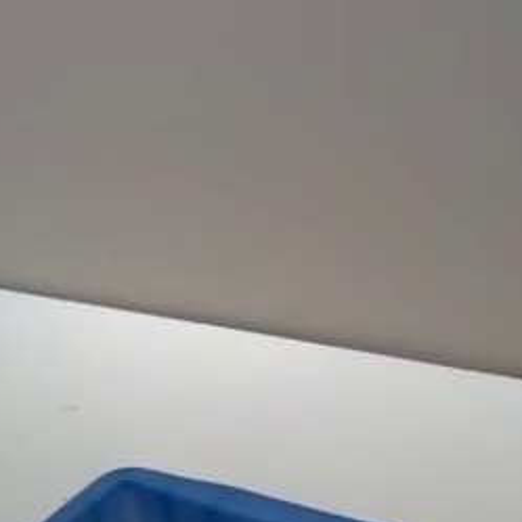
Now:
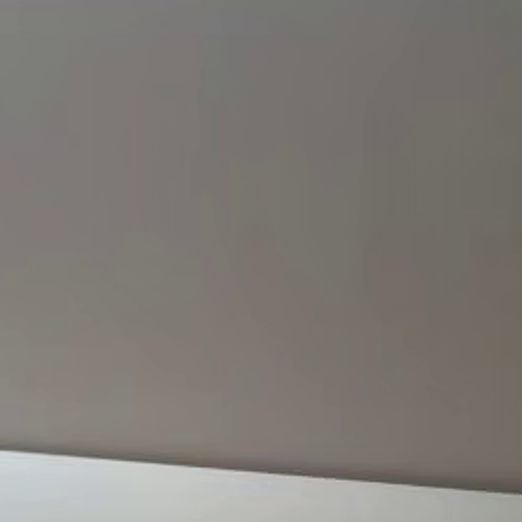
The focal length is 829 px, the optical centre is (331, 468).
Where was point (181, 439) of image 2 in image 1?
[486, 341]
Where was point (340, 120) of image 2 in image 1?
out of view
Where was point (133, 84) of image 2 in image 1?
out of view
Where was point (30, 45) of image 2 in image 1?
out of view
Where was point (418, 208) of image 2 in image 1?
out of view
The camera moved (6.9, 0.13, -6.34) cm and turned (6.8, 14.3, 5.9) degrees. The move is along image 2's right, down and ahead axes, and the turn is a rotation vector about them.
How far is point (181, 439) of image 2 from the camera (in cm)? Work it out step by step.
Same point in image 1: (486, 341)
Lens distortion: small
Corrected for the turn = (486, 341) rotated by (-6.8, -14.3, -5.9) degrees = (268, 437)
Shift in x = 268 − 181 = 87 px
Pixels from centre = 268 − 331 = -63 px
Depth = (focal length × move right − pixels from centre × move ahead) ÷ shift = (829 × 6.9 − (-63) × (-6.34)) ÷ 87 = (5720.1 − 399.42) ÷ 87 = 5320.68 ÷ 87 = 61.2 cm
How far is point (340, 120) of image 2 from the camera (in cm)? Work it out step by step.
Same point in image 1: out of view, so can't triangulate
Depth by eye ≈ 48.6 cm
